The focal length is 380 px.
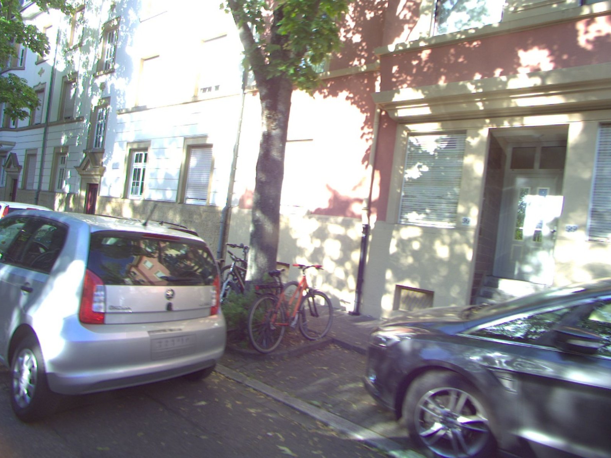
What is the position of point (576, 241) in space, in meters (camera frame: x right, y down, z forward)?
(4.09, 0.17, 5.57)

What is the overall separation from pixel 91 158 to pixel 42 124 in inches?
240

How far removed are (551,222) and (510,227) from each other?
75 centimetres

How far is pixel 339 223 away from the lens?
26.5 feet

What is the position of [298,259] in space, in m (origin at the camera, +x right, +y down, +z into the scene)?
(-0.16, 0.67, 8.69)

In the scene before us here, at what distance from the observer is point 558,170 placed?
24.7 ft

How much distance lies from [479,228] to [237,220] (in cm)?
594

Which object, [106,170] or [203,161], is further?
[106,170]

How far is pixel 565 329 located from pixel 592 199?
440cm

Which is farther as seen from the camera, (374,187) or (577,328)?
(374,187)

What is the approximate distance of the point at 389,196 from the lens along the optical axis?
746 centimetres

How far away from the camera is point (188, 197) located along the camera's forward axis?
38.5ft

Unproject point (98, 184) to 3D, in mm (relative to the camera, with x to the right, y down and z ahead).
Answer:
(-8096, -1664, 15058)

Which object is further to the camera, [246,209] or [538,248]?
[246,209]

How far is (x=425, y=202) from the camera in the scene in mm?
7172

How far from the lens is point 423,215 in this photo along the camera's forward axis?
7185 millimetres

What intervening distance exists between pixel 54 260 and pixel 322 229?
19.5ft

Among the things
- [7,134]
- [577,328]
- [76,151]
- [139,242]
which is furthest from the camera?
[7,134]

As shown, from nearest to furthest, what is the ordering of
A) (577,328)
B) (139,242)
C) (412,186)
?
(577,328), (139,242), (412,186)

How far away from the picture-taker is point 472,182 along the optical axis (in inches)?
259

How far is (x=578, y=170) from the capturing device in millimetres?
5677

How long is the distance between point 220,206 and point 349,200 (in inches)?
162

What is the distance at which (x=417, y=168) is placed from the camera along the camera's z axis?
731 cm
